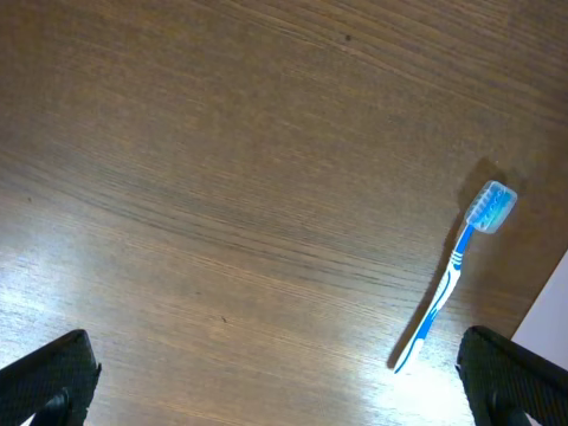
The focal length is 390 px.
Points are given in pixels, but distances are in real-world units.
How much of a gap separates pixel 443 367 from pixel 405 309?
0.072 m

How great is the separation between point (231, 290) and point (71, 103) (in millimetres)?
186

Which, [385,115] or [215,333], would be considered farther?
[215,333]

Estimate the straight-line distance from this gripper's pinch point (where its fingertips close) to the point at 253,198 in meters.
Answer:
0.205

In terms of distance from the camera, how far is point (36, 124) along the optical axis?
280mm

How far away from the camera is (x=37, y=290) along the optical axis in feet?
1.065

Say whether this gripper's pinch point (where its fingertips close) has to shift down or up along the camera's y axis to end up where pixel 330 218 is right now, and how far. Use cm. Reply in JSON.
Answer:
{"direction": "up", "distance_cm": 3.0}

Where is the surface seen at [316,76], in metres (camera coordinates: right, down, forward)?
(0.022, -0.094, 0.265)

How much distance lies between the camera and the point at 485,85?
26.5 centimetres

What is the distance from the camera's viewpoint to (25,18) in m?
0.257

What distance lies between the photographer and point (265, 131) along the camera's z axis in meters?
0.278

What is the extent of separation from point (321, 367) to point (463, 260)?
0.153 meters

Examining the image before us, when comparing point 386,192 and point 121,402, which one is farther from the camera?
point 121,402

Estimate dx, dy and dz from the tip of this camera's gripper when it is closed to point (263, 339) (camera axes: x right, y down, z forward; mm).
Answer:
(-17, 76, 240)

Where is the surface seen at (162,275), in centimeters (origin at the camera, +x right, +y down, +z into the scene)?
(-10.0, 5.1, 31.7)

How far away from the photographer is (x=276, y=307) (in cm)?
32.5

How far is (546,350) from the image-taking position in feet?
0.958

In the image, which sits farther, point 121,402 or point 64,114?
point 121,402

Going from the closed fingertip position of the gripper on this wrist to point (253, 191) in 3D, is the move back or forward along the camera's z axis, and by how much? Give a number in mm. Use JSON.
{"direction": "forward", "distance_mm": 197}

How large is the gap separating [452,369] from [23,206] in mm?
388

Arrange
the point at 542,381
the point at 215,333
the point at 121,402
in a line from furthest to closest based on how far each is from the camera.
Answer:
the point at 121,402 → the point at 215,333 → the point at 542,381

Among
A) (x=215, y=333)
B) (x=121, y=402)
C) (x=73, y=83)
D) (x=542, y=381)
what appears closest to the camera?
(x=542, y=381)

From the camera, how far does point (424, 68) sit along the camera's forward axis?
26.2cm

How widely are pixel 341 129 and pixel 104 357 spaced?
0.288m

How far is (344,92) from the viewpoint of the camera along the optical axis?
0.268 metres

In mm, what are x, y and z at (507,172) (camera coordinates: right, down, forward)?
(165, -30, 284)
